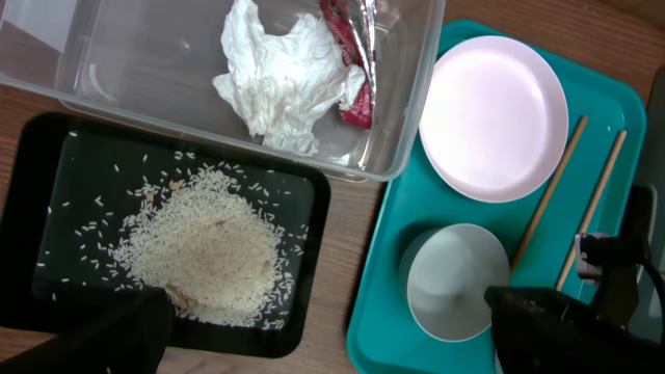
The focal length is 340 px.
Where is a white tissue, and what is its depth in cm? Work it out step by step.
Location: (289, 78)
Edges: (229, 66), (355, 96)
Size in the image = √((355 − 229)² + (96 − 66)²) = 130 px
True size ≈ 12.4 cm
Distance from the camera = focal length × true size / size in the image = 340 × 12.4 / 130 = 32.4 cm
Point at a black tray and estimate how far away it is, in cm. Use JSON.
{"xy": [63, 172], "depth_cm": 31.9}
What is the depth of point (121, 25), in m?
0.325
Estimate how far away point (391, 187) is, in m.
0.370
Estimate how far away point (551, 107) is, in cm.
39.8
